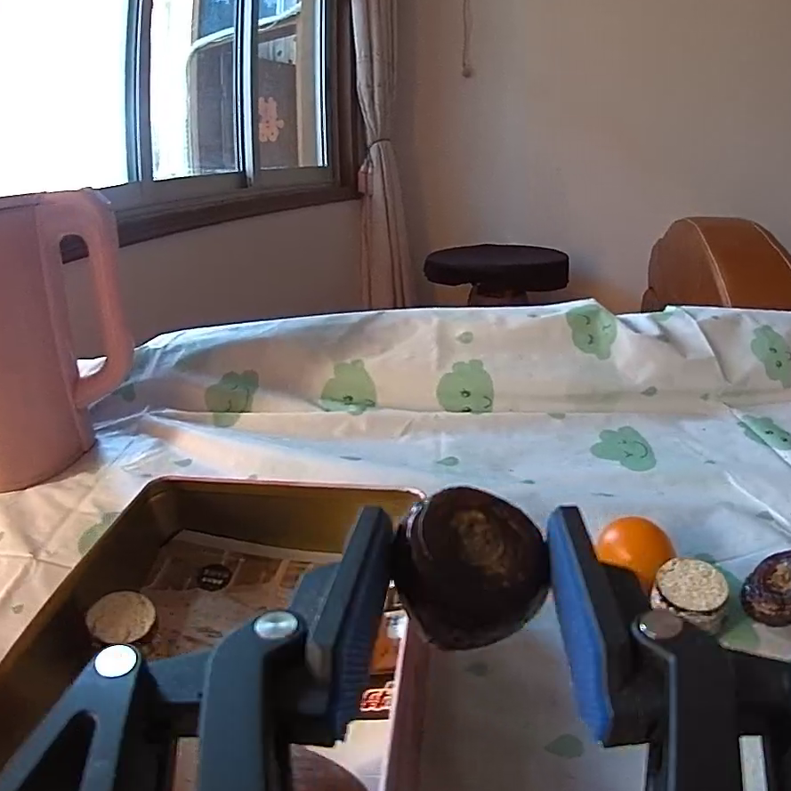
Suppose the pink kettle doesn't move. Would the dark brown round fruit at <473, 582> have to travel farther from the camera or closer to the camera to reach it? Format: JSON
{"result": "farther"}

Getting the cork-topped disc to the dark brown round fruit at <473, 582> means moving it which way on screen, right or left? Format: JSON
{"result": "left"}

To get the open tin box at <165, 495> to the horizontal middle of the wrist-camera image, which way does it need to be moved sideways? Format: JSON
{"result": "right"}

